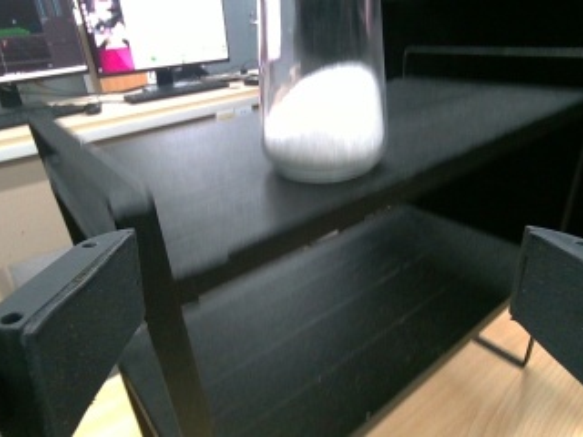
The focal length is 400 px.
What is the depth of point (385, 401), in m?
0.26
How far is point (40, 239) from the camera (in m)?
1.25
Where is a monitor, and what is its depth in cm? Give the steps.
Location: (152, 35)
Edges: (90, 42), (226, 42)
Apparent size = 226 - 90 = 136 px
Physical size ~ 55.2 cm
Depth = focal length * physical size / apparent size = 400 * 55.2 / 136 = 162.4 cm
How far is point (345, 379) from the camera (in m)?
0.27
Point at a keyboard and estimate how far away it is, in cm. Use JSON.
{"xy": [8, 121], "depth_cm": 124.7}
